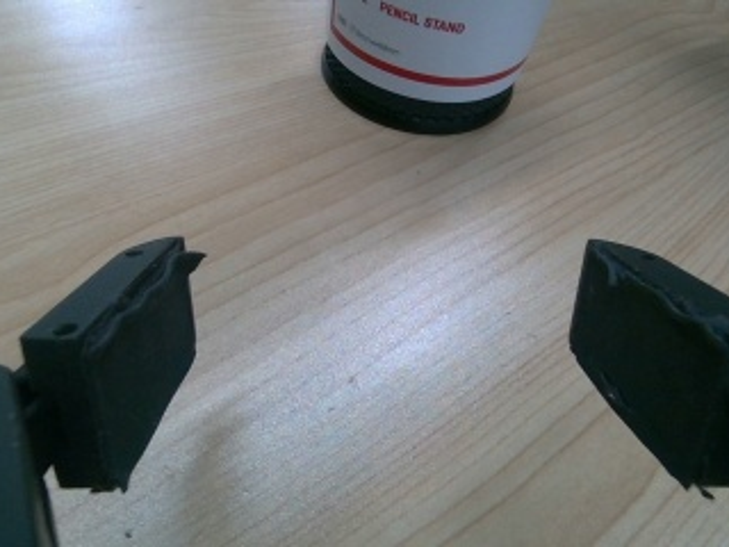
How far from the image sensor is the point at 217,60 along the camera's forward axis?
207 millimetres

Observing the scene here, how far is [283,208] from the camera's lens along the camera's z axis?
165 millimetres

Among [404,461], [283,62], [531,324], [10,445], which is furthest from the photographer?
[283,62]

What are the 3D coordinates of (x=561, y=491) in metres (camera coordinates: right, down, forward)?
(0.049, 0.054, 0.124)

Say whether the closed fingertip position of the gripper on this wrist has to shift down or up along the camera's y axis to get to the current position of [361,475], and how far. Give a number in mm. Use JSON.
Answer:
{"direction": "down", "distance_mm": 47}

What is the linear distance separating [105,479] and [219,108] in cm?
15.3

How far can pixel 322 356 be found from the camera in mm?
137

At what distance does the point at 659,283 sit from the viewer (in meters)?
0.080

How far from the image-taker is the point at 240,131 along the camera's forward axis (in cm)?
18.4

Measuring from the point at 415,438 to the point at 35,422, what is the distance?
8.8 centimetres

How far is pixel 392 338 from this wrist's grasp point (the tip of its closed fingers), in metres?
0.035

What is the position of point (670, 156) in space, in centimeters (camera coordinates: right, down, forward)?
(12.6, -4.8, 20.6)

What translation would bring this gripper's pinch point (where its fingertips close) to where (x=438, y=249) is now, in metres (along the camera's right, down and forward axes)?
(0.017, -0.010, 0.051)

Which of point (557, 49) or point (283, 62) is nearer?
point (283, 62)

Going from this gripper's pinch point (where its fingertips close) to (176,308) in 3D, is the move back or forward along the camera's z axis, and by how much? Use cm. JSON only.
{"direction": "back", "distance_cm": 2.0}

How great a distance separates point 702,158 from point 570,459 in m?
0.152

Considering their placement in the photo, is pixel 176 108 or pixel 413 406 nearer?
pixel 413 406

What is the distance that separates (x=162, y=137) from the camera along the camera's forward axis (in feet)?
0.581

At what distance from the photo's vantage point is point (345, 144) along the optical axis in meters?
0.186

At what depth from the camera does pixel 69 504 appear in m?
0.109

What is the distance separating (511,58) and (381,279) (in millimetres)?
98

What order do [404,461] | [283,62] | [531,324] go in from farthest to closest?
[283,62] > [531,324] > [404,461]

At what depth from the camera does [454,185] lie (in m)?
0.181

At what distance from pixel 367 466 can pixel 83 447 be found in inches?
2.80

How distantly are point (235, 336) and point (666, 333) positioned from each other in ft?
0.337

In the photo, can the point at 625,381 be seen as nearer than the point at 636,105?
Yes

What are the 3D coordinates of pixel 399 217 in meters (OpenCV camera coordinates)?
(0.012, -0.019, 0.169)
